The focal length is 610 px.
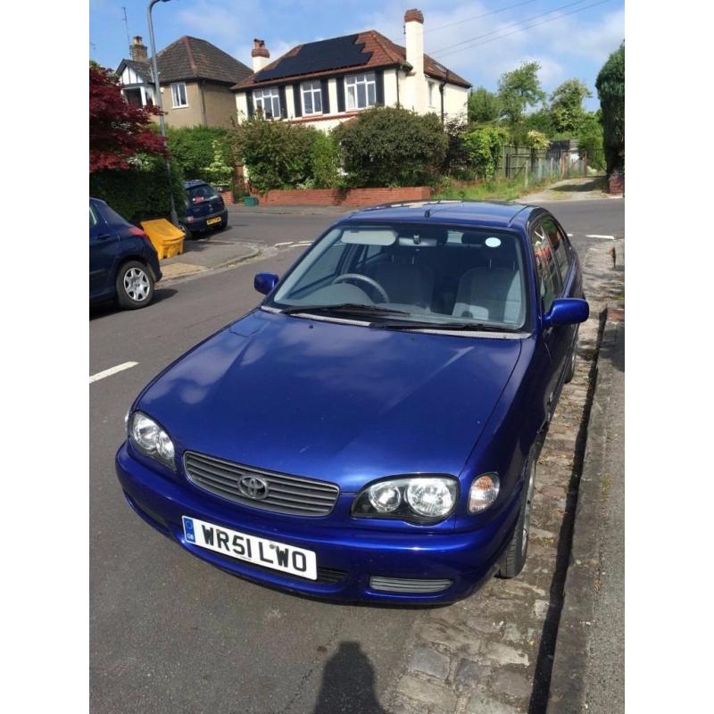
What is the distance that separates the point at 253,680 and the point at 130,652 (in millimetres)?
548

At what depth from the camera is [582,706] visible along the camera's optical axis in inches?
85.4

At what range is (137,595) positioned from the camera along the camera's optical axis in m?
2.80

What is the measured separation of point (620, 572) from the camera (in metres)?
2.88

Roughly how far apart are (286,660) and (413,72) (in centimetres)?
3465

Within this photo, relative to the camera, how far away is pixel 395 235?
3.93 metres

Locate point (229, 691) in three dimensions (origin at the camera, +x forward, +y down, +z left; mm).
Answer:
(2291, 1248, 475)

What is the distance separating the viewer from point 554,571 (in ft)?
9.70

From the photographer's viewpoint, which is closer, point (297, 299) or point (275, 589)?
point (275, 589)

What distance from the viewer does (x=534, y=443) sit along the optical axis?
2.86 meters

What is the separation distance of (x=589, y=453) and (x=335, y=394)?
2.08 metres

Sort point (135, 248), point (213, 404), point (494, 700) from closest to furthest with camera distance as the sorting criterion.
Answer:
point (494, 700) → point (213, 404) → point (135, 248)

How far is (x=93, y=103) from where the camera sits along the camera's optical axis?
10984mm

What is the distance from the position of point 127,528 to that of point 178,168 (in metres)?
14.5

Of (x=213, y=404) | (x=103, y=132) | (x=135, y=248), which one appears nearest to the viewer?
(x=213, y=404)

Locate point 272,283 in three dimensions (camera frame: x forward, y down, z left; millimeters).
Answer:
(4180, -501, 574)

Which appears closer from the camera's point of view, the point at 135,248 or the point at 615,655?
the point at 615,655

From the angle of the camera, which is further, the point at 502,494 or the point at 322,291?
the point at 322,291

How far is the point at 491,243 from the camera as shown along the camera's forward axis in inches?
146

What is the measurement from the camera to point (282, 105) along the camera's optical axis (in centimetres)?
3603

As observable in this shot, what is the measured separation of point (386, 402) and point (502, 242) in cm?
162

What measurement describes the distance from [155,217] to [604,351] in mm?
12644

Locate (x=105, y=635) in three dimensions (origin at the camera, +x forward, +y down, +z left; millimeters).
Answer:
(2576, 1171, 1055)
